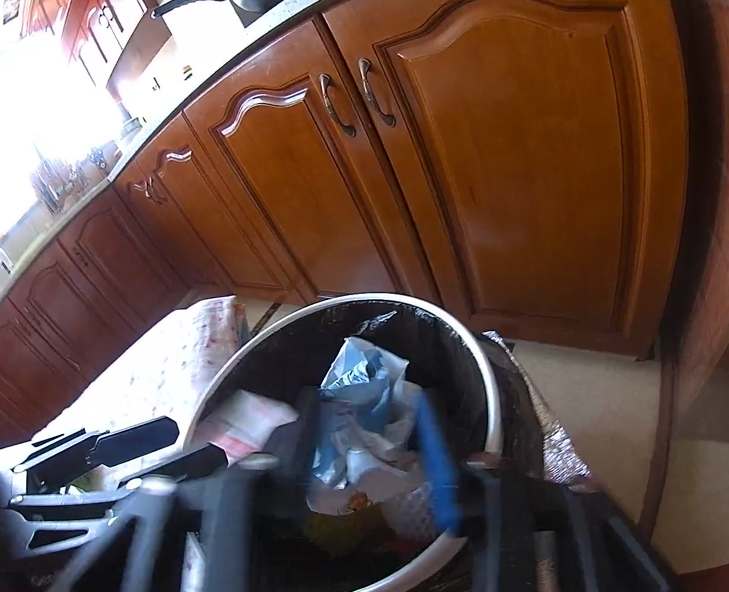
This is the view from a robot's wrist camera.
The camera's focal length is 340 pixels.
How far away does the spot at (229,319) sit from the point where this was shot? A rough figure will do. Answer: approx. 37 centimeters
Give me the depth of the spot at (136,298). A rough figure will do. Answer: approx. 131 centimeters
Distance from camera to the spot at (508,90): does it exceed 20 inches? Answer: no
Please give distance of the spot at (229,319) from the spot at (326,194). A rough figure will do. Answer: approx. 34 centimeters
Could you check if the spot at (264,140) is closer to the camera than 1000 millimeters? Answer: yes
